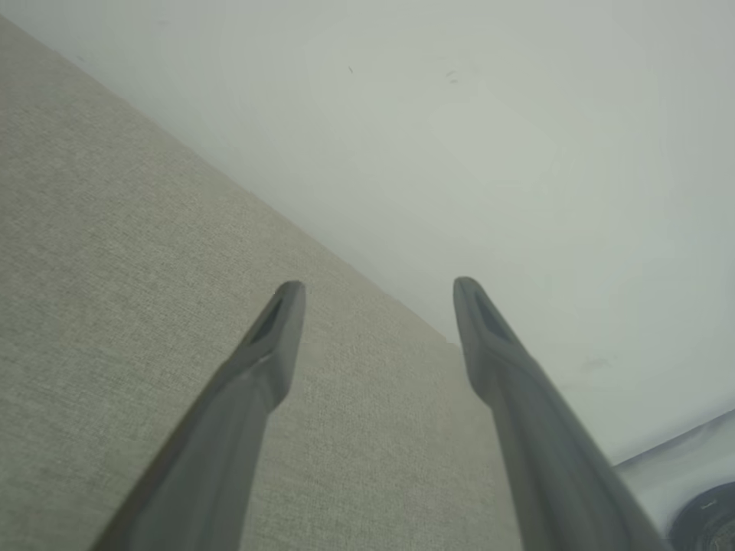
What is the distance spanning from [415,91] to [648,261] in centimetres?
55.8

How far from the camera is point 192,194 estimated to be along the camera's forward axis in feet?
1.101

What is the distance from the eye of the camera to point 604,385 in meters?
0.876

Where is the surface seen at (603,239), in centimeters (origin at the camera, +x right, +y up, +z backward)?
(43.1, 6.6, -64.8)

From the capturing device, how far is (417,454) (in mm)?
313

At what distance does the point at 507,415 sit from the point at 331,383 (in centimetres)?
24.2

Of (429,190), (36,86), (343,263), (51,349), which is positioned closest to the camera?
(51,349)

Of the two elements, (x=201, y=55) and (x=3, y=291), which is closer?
(x=3, y=291)

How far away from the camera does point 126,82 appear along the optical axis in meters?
0.494

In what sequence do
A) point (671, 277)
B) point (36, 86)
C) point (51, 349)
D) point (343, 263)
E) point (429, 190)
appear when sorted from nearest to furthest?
point (51, 349), point (36, 86), point (343, 263), point (429, 190), point (671, 277)

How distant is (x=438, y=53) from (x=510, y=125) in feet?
0.491

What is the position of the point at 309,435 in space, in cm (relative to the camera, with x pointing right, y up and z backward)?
(-3.8, -10.5, -25.1)

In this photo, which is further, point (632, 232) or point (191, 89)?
point (632, 232)

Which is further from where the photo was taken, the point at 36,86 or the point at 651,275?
the point at 651,275

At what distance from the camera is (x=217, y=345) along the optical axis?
0.247m

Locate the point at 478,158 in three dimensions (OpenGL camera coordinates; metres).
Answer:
(0.171, 0.181, -0.561)

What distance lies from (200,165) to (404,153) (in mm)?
289

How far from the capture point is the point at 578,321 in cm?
75.6

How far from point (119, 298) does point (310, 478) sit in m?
0.154

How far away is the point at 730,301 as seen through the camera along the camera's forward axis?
2.434 ft

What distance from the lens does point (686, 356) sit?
2.732ft

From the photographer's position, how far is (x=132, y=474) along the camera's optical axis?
17.3 cm
